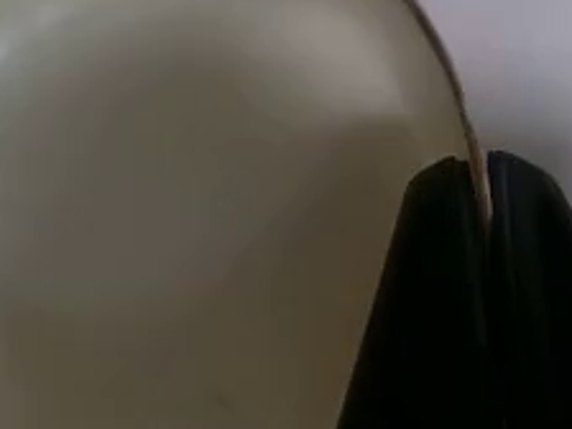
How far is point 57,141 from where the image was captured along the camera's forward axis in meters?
0.182

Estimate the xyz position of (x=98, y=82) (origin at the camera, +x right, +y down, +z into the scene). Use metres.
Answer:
(-0.038, -0.027, 0.180)

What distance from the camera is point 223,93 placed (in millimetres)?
174

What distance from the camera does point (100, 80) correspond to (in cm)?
18.0

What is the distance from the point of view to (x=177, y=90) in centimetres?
17.6

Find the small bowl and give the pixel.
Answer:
(88, 256)

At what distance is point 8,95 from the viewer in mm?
184

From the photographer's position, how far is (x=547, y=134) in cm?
17.2

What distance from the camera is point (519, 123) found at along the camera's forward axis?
6.83 inches

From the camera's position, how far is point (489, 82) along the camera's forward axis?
0.577 feet
